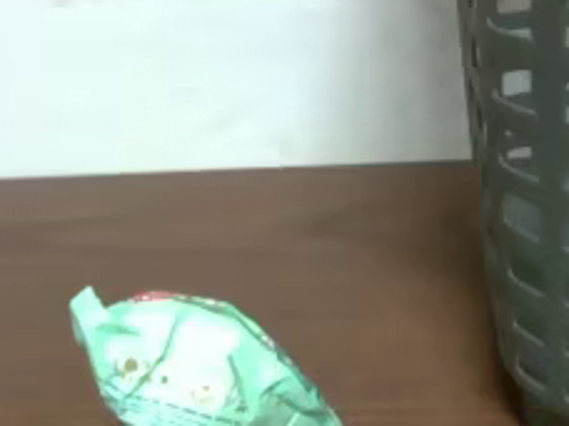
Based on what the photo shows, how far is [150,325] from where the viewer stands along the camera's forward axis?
13.76 inches

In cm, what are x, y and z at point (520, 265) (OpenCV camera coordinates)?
(8.3, 1.8, 27.6)

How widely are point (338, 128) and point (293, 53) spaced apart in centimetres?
6.2

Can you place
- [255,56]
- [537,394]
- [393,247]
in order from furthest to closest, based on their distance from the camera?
[255,56] → [393,247] → [537,394]

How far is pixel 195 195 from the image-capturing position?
59.6 cm

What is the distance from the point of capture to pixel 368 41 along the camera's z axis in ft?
1.874

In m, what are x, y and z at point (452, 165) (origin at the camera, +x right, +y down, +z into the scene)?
(0.126, -0.036, 0.600)

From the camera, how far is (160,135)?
24.51 inches

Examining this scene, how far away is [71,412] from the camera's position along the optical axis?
1.286 ft

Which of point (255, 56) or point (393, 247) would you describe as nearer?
point (393, 247)

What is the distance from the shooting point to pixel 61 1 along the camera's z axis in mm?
584

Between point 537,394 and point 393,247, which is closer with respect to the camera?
point 537,394

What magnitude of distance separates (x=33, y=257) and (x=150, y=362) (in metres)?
0.214

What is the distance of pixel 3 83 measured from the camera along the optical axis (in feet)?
2.026

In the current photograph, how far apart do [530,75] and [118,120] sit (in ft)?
1.373

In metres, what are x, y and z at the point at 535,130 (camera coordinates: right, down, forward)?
(0.074, -0.025, 0.233)

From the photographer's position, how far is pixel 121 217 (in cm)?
57.4

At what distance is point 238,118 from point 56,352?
0.776 feet

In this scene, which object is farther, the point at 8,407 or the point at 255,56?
the point at 255,56

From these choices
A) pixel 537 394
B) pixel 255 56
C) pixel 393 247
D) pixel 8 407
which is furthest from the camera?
pixel 255 56

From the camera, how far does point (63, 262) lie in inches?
20.72

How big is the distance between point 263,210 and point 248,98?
0.287ft

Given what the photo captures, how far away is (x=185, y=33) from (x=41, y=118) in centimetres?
12.5
